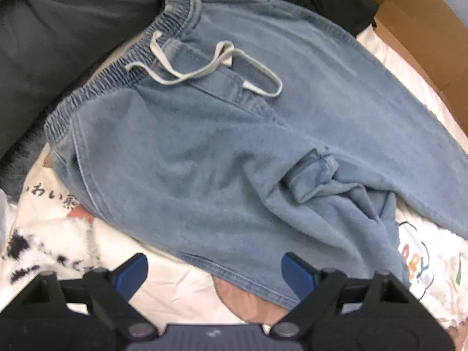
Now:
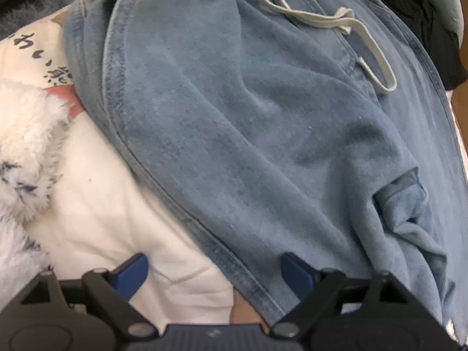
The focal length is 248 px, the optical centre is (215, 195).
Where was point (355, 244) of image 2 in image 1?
[281, 220]
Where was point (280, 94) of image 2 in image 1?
[191, 153]
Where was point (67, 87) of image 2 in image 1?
[79, 207]
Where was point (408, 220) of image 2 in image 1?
[328, 183]
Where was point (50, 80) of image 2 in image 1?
[68, 207]
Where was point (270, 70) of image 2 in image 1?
[180, 140]
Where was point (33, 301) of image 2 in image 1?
on the gripper
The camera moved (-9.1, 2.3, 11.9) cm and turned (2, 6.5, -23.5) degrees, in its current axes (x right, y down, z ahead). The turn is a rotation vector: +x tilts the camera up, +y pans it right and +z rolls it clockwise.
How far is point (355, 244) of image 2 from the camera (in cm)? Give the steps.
Same point in image 1: (281, 220)
Lens distortion: too large to triangulate
Estimated depth: about 18.2 cm
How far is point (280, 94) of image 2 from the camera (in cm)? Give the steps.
Same point in image 1: (191, 153)
Lens distortion: too large to triangulate
Estimated depth: about 17.5 cm
